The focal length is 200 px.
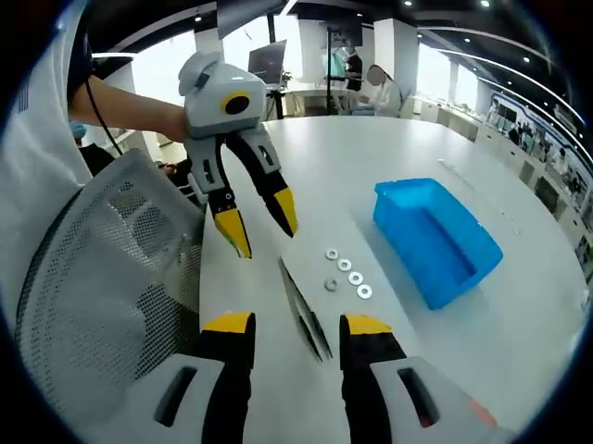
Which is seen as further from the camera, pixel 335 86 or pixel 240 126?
pixel 335 86

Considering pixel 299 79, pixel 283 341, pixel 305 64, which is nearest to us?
pixel 283 341

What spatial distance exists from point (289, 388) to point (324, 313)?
0.080 m

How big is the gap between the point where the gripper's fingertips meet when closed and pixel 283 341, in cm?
5.2

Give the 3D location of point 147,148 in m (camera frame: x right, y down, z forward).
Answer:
(-2.325, -1.215, 2.188)

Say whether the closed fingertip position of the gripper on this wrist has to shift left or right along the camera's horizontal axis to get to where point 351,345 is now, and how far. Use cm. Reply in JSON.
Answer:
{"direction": "right", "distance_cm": 1.9}

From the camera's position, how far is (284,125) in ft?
2.015

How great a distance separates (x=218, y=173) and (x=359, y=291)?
18.0 cm

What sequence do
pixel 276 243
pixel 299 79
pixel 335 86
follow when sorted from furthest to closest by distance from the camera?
1. pixel 299 79
2. pixel 335 86
3. pixel 276 243

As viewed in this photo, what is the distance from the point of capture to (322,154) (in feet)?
1.383

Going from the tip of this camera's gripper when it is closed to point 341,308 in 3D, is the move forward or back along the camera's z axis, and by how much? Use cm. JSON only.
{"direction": "forward", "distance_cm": 4.8}

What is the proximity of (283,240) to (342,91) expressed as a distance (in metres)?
2.264

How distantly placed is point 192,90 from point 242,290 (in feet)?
0.670

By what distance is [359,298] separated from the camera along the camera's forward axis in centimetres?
18.0

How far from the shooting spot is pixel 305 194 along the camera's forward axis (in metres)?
0.307

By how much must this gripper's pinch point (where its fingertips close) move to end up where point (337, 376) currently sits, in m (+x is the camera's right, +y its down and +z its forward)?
(0.029, 0.063, 0.001)

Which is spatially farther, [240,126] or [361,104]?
[361,104]

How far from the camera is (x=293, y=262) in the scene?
217 millimetres

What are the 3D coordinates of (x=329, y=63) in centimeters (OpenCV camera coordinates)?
(28.8, -151.2, 132.3)

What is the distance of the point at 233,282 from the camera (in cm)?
19.8

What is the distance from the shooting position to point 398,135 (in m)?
0.549

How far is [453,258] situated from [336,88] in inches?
89.30

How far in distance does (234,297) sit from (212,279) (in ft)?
0.121

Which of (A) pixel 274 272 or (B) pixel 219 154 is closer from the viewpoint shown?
(B) pixel 219 154

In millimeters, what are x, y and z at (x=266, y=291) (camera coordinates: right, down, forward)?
(-32, 66, 190)

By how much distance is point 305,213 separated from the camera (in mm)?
275

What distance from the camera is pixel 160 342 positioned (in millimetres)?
133
